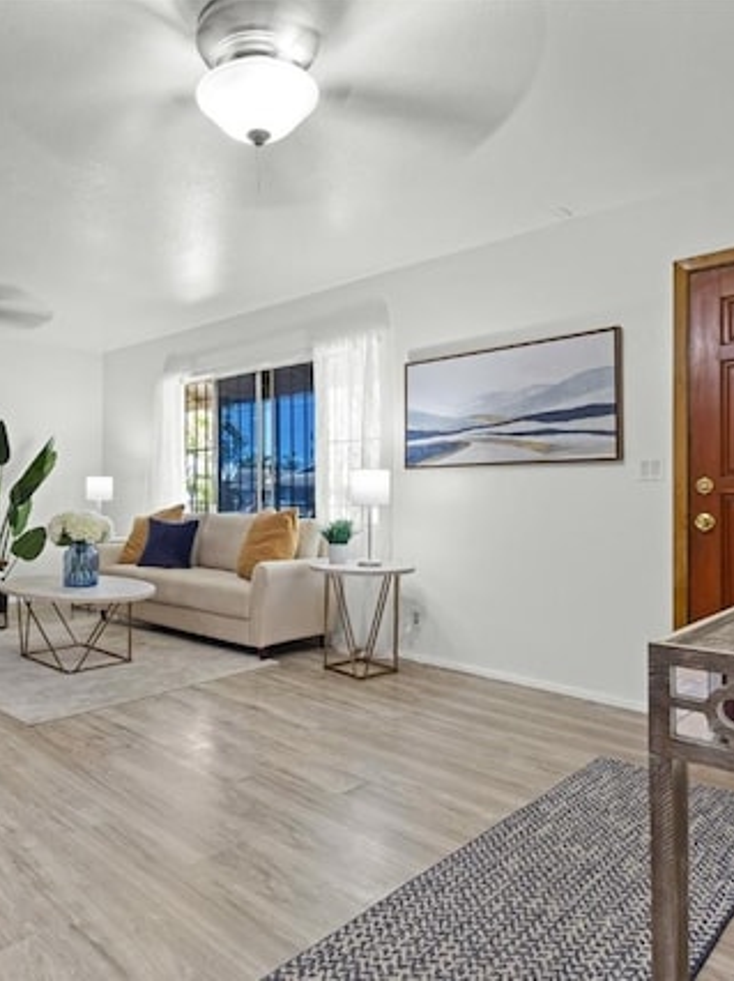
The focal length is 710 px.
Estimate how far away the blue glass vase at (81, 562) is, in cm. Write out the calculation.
Edge pixels: (81, 541), (81, 588)
Actual size ~ 29.2 cm
Size in the image = 588 - 541 = 47 px
Distance from the camera = focal length * actual size / size in the image = 710 * 29.2 / 47 = 441.1 cm
